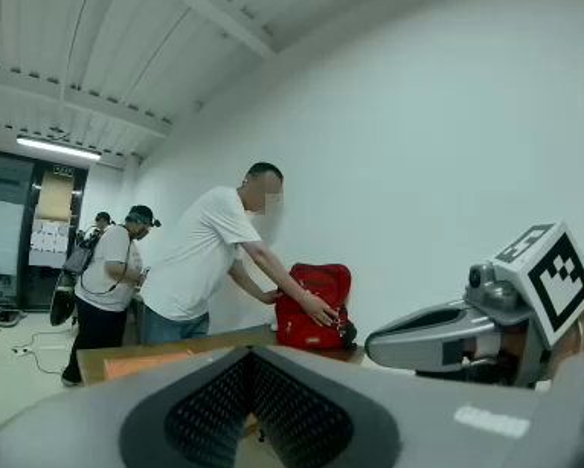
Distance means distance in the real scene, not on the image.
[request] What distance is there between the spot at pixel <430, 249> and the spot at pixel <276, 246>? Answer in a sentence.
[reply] It comes to 0.80 metres.
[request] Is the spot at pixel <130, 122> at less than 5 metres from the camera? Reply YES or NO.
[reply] YES
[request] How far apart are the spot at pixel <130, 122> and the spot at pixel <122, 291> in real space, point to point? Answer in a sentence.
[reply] It's about 2.12 metres.
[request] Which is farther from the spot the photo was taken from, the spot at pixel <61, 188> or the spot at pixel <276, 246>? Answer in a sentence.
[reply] That's the spot at pixel <61, 188>.
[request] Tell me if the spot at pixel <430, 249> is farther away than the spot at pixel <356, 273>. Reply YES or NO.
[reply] NO
